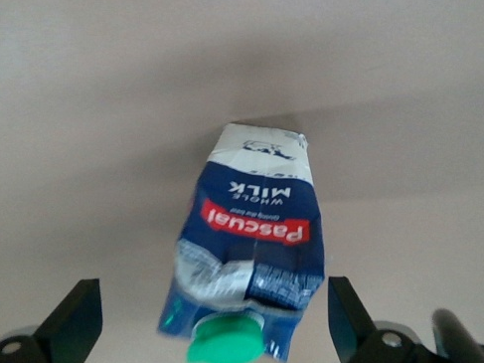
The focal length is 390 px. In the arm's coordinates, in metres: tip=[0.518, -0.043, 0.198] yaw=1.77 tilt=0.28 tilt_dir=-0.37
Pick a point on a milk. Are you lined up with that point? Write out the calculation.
Milk: at (257, 212)
Where the gripper would land: (214, 282)
Offset right in the image ≈ 0.014 m
Offset up in the image ≈ 0.009 m
Image right, in the arm's axes = (cos(yaw), sin(yaw)) = (cos(1.77), sin(1.77)) = (-0.198, 0.980)
Image up, in the arm's axes = (-sin(yaw), cos(yaw)) = (-0.980, -0.198)
Move = offset right × image right + offset up × image up = 0.014 × (-0.198, 0.980) + 0.009 × (-0.980, -0.198) = (-0.012, 0.012) m
Goal = tip + move = (0.518, -0.043) + (-0.012, 0.012) = (0.506, -0.031) m
Distance to move = √((-0.012)² + 0.012²) = 0.017 m
Lined up (within 0.02 m)? 0.017 < 0.02, so yes
